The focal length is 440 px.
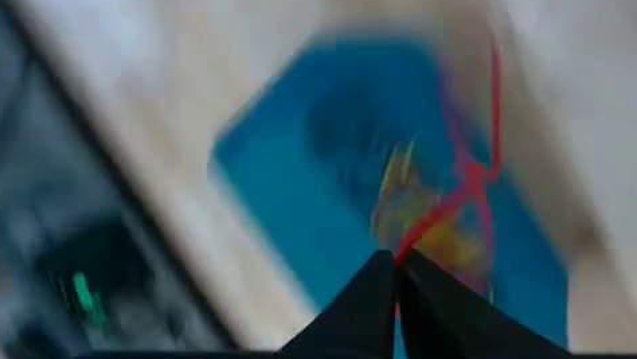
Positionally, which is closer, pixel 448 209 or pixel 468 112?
pixel 468 112

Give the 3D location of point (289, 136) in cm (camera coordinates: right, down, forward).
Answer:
(-1.8, -2.7, 28.2)

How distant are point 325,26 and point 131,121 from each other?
24.8 cm

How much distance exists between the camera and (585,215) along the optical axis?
19.8 centimetres

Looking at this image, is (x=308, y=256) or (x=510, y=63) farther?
(x=308, y=256)

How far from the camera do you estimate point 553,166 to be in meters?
0.198

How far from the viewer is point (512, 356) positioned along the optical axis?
0.181 feet

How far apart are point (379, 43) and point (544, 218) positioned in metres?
0.124

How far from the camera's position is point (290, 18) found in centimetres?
25.7

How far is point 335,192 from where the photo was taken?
0.288m

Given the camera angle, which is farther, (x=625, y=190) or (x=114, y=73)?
(x=114, y=73)

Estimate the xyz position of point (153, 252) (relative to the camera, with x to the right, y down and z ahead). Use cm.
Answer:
(-17.4, 7.8, 47.9)

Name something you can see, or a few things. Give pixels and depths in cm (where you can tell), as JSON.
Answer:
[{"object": "teal tray", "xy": [276, 178], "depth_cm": 27.4}, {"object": "red band", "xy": [468, 179]}]

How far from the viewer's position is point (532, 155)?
7.97 inches

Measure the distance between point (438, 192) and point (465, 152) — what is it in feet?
0.091

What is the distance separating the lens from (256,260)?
1.292 ft

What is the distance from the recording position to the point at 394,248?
273mm

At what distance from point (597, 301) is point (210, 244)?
0.331 meters
